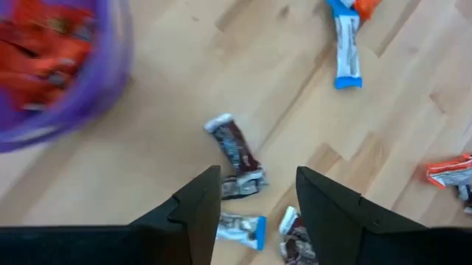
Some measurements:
What's the fingertip-to-target distance if the target is the purple cup near <26, 129>? In inches, please. Answer: Roughly 4.7 inches
